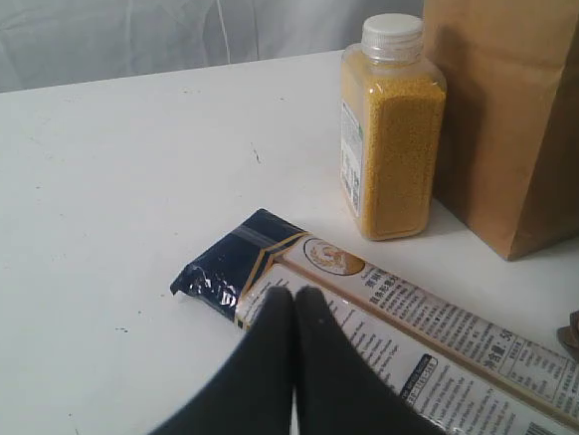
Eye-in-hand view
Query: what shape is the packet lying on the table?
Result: It's a long, flat rectangle.
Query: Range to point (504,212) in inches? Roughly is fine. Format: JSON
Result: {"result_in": 13}
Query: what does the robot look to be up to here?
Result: reaching toward items on a table
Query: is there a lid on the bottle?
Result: yes, it's capped
